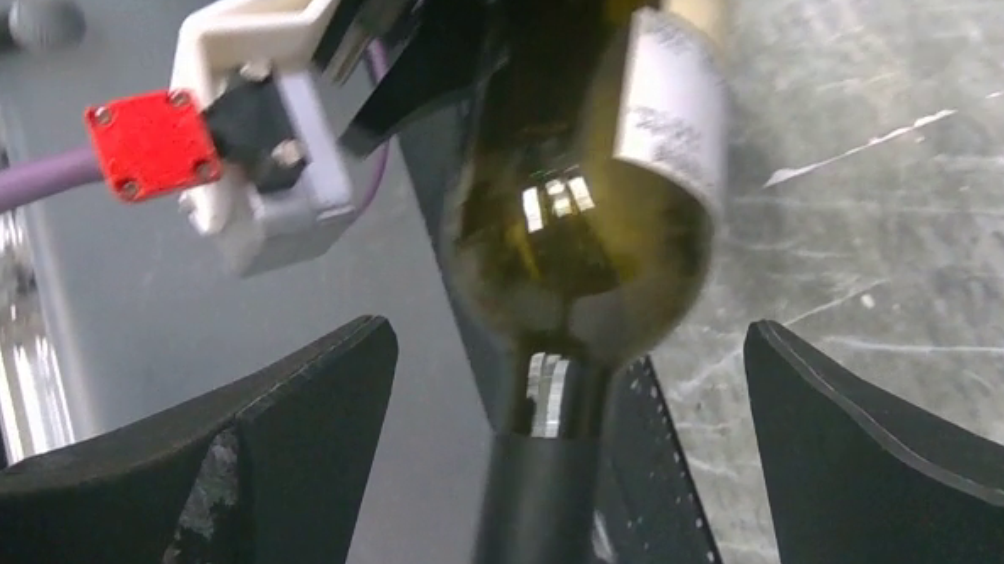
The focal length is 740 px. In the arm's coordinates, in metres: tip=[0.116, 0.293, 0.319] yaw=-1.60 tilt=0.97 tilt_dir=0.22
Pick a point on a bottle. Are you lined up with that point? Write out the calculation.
Bottle: pixel (586, 200)
Where the gripper would land if lowered straight down: (616, 321)
Gap right in the picture ≈ -0.006 m
Gap up in the picture ≈ 0.030 m
Picture right, in the arm's axes = (cos(yaw), sin(yaw)) = (cos(-1.60), sin(-1.60)) = (-0.029, -1.000)
Picture up, in the arm's axes = (-sin(yaw), cos(yaw)) = (1.000, -0.029)
Move = gap right × picture right + gap up × picture up = -0.006 × (-0.029, -1.000) + 0.030 × (1.000, -0.029) = (0.030, 0.005) m
Goal = tip + move = (0.116, 0.293) + (0.030, 0.005) = (0.146, 0.298) m
Distance to move = √(0.030² + 0.005²) = 0.030 m
Lined up (within 0.02 m)? 0.030 ≥ 0.02, so no
